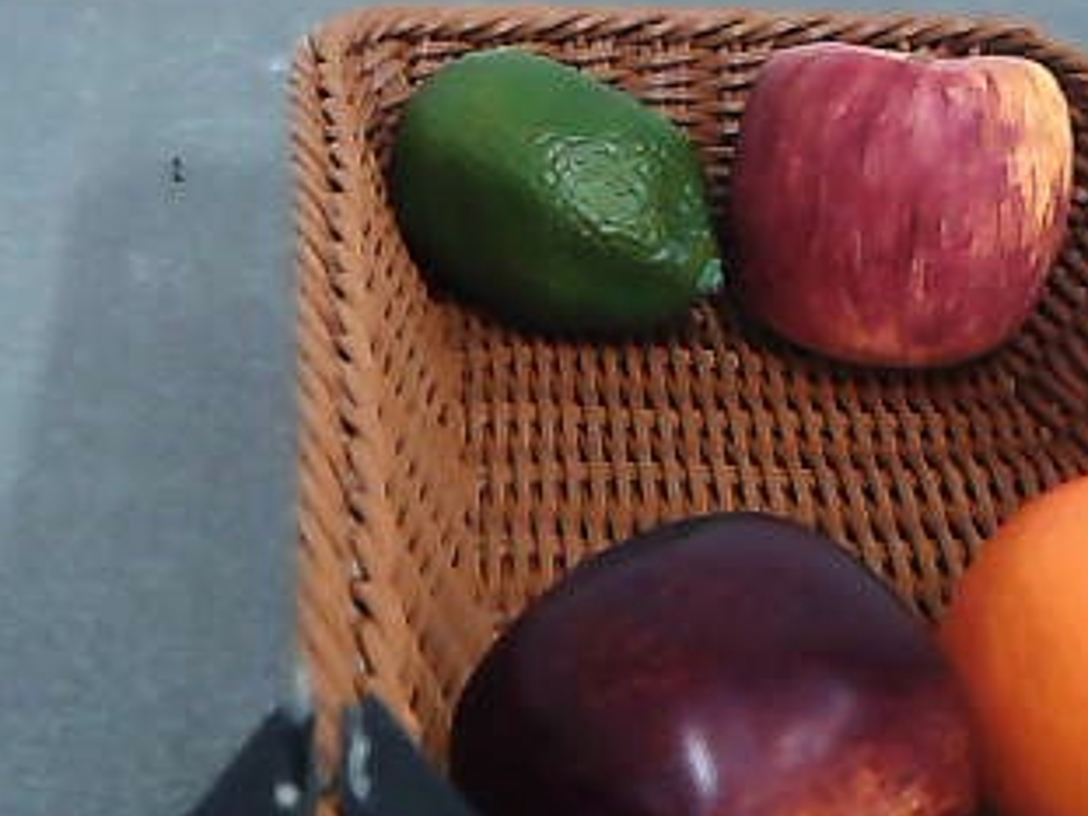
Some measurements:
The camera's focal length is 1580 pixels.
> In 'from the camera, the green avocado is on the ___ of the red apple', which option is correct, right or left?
left
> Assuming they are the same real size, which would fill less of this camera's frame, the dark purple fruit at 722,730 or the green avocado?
the green avocado
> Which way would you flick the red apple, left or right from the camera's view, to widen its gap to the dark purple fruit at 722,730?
right
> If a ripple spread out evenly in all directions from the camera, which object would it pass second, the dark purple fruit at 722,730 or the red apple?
the red apple
